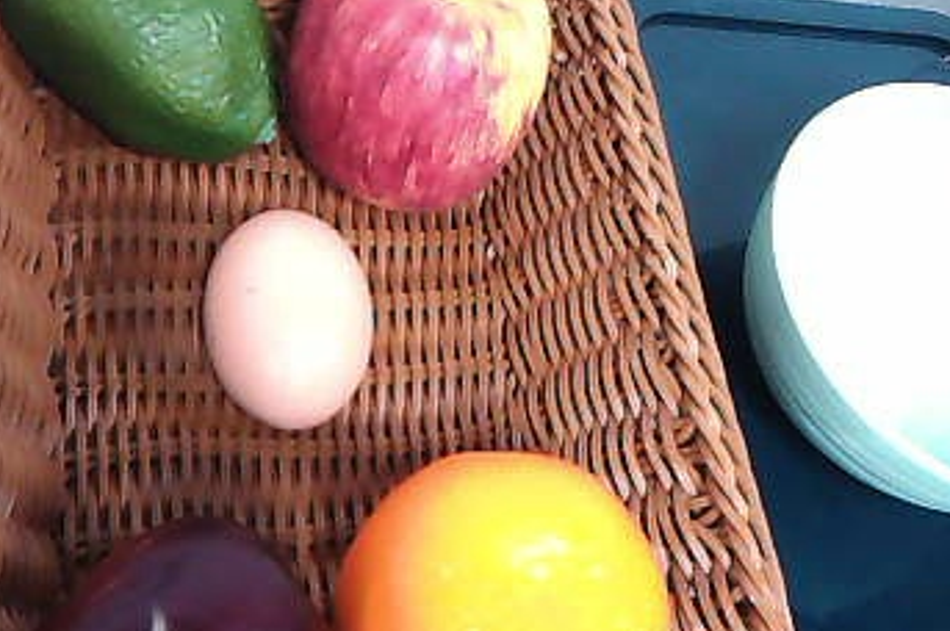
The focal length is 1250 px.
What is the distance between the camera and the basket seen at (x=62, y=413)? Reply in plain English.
The camera's distance to the basket seen at (x=62, y=413) comes out to 33 centimetres.
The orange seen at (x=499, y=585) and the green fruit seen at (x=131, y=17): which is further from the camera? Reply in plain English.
Measured from the camera, the farther of the orange seen at (x=499, y=585) and the green fruit seen at (x=131, y=17) is the green fruit.
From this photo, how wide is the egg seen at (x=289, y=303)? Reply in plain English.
The egg seen at (x=289, y=303) measures 4 centimetres across.
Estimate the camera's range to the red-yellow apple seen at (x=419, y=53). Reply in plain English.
From where the picture was taken, the red-yellow apple seen at (x=419, y=53) is about 32 centimetres away.
